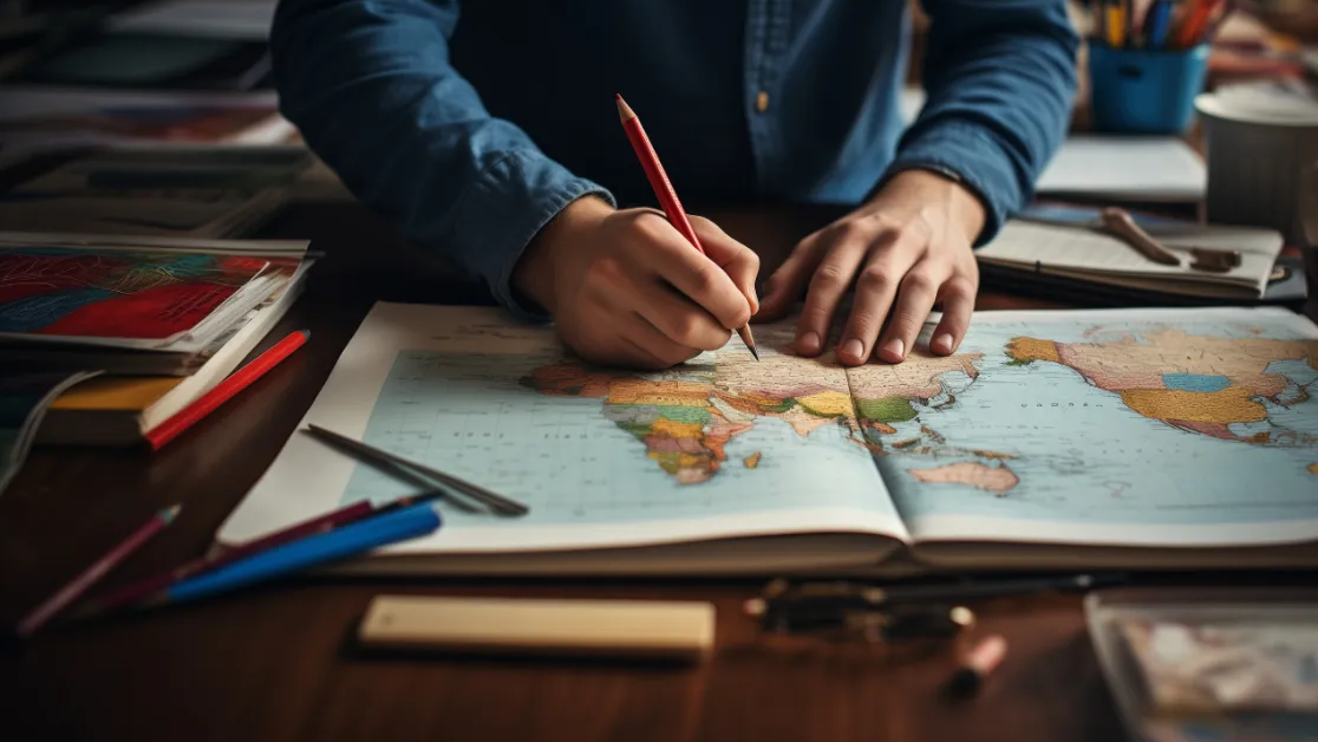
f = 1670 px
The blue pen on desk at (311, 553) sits 0.685 m from the camera.
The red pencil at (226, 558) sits 0.690 m from the camera.
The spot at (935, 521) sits 0.713 m from the camera.
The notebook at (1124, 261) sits 1.022 m from the camera.
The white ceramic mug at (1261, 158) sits 1.115 m from the camera.
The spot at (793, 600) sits 0.673 m from the camera.
